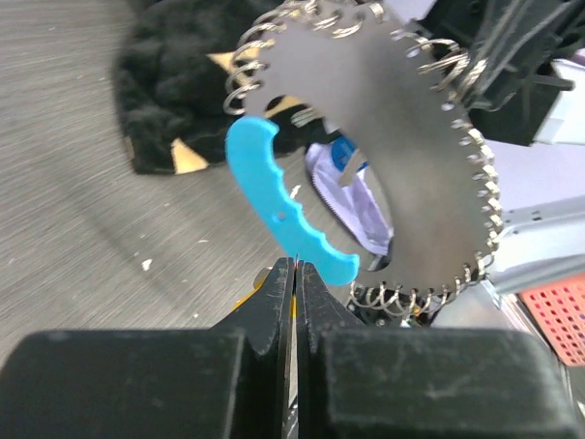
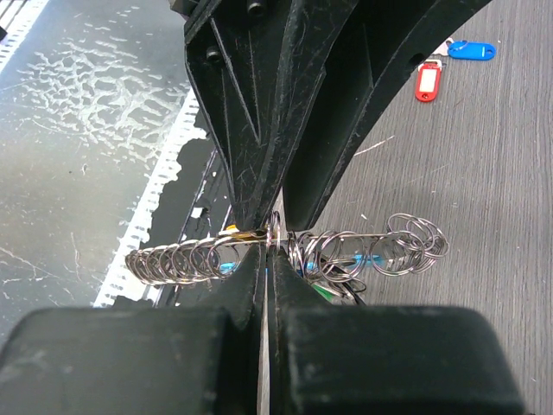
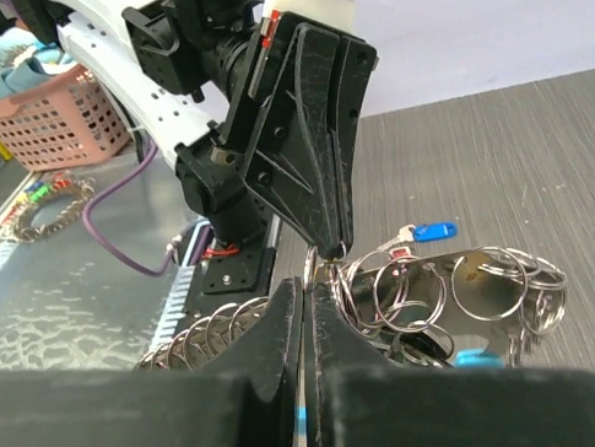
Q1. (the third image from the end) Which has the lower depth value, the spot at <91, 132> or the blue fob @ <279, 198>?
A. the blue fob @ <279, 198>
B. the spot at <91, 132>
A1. A

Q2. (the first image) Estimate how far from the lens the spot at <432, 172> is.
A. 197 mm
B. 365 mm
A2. A

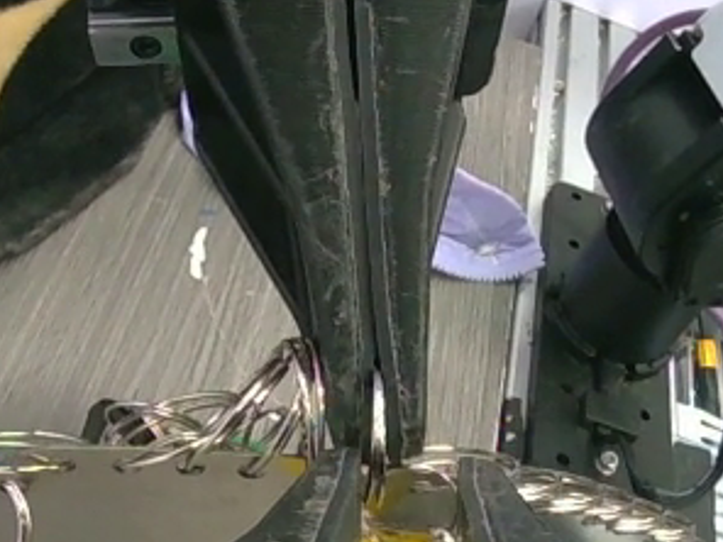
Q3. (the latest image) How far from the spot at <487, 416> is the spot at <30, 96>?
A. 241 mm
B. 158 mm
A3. A

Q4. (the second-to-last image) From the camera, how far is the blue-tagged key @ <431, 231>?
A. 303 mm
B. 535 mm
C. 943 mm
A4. B

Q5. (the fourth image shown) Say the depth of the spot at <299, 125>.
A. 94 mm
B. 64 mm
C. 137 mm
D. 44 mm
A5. C

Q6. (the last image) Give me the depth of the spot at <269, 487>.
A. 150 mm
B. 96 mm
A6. A

